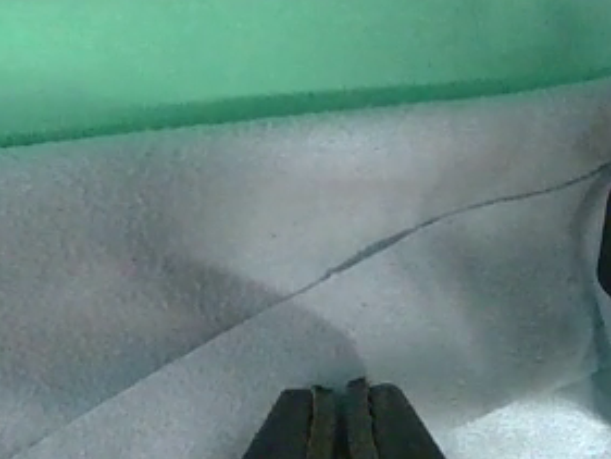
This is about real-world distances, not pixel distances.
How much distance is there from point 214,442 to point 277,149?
3.2 cm

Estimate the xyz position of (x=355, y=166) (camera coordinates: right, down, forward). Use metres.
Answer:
(0.006, -0.007, 0.097)

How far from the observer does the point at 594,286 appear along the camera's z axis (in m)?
0.11

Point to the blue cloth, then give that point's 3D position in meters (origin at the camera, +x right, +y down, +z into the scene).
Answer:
[177, 294], at (-0.014, 0.007, 0.095)

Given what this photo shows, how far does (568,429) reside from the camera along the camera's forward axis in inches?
4.16

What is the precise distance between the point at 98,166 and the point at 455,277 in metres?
0.04

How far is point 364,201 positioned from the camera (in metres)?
0.10

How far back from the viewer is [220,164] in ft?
0.31

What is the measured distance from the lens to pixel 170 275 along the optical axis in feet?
0.31

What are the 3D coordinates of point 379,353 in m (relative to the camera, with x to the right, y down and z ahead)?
(0.008, 0.014, 0.099)

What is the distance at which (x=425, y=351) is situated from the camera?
10.0cm

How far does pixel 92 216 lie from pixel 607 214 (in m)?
0.06

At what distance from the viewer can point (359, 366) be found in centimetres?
9.9

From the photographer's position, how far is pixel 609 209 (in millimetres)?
102

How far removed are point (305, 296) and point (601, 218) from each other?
38 mm
